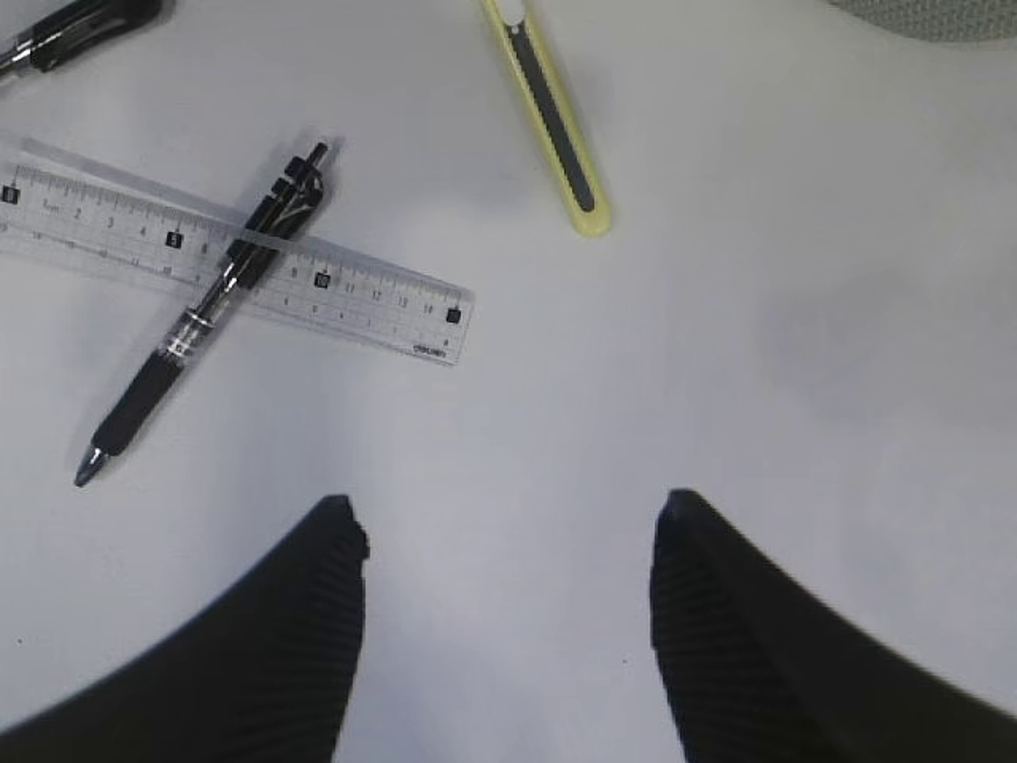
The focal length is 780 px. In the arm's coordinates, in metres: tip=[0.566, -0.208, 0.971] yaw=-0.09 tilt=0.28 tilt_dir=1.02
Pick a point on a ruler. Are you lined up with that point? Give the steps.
Ruler: pixel (69, 221)
Spot straight below the gripper: (435, 337)
Offset right in the picture ≈ -0.119 m
Offset up in the picture ≈ 0.043 m
Picture right, in the arm's axes = (cos(yaw), sin(yaw)) = (cos(-0.09), sin(-0.09)) = (0.996, -0.090)
Picture up, in the arm's axes = (-sin(yaw), cos(yaw)) = (0.090, 0.996)
Move = offset right · picture right + offset up · picture up = -0.119 · (0.996, -0.090) + 0.043 · (0.090, 0.996) = (-0.115, 0.054) m
Goal = tip + move = (0.566, -0.208) + (-0.115, 0.054) = (0.451, -0.154) m
Distance to move = √((-0.115)² + 0.054²) = 0.127 m
Lined up (within 0.02 m)? 0.127 ≥ 0.02, so no
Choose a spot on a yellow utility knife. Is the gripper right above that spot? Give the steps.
Yellow utility knife: pixel (517, 32)
Spot straight below the gripper: (435, 337)
Offset right in the picture ≈ 0.031 m
Offset up in the picture ≈ 0.109 m
Picture right, in the arm's axes = (cos(yaw), sin(yaw)) = (cos(-0.09), sin(-0.09)) = (0.996, -0.090)
Picture up, in the arm's axes = (-sin(yaw), cos(yaw)) = (0.090, 0.996)
Move = offset right · picture right + offset up · picture up = 0.031 · (0.996, -0.090) + 0.109 · (0.090, 0.996) = (0.041, 0.106) m
Goal = tip + move = (0.566, -0.208) + (0.041, 0.106) = (0.607, -0.102) m
Distance to move = √(0.041² + 0.106²) = 0.114 m
Lined up (within 0.02 m)? 0.114 ≥ 0.02, so no
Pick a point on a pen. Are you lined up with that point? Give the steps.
Pen: pixel (288, 207)
Spot straight below the gripper: (435, 337)
Offset right in the picture ≈ -0.051 m
Offset up in the picture ≈ 0.048 m
Picture right, in the arm's axes = (cos(yaw), sin(yaw)) = (cos(-0.09), sin(-0.09)) = (0.996, -0.090)
Picture up, in the arm's axes = (-sin(yaw), cos(yaw)) = (0.090, 0.996)
Move = offset right · picture right + offset up · picture up = -0.051 · (0.996, -0.090) + 0.048 · (0.090, 0.996) = (-0.046, 0.052) m
Goal = tip + move = (0.566, -0.208) + (-0.046, 0.052) = (0.520, -0.156) m
Distance to move = √((-0.046)² + 0.052²) = 0.069 m
Lined up (within 0.02 m)? 0.069 ≥ 0.02, so no
